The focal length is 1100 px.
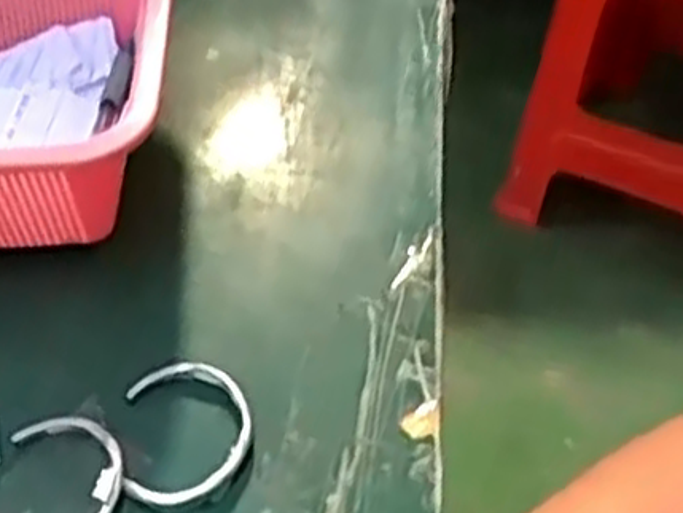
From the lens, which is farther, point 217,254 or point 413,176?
point 413,176

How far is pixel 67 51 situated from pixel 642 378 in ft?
3.101

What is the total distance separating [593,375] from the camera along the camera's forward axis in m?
1.326

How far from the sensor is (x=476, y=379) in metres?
1.247

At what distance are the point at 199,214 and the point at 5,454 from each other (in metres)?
0.150

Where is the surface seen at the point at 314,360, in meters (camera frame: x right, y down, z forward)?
(-0.012, 0.044, 0.464)

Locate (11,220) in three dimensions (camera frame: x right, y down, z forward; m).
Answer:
(-0.149, -0.016, 0.488)

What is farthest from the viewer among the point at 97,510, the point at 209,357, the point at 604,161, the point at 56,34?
the point at 604,161

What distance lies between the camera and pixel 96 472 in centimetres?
41.8

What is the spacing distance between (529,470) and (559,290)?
0.378 metres

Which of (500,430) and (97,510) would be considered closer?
(97,510)

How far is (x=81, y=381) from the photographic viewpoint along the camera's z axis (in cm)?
45.5

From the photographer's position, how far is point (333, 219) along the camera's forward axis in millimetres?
518

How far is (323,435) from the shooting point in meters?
0.438

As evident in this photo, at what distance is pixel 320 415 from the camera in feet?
1.460

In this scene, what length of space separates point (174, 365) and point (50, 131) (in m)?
0.155

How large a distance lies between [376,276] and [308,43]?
0.195 meters

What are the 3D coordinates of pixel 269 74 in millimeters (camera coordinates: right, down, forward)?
(-40, -101, 608)

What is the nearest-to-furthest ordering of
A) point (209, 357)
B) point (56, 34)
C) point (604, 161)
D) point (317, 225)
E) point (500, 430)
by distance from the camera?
1. point (209, 357)
2. point (317, 225)
3. point (56, 34)
4. point (500, 430)
5. point (604, 161)

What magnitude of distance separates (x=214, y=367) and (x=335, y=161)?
0.473 ft

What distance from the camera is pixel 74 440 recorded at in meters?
0.431

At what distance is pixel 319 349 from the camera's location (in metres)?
0.468

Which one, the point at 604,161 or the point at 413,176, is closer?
the point at 413,176
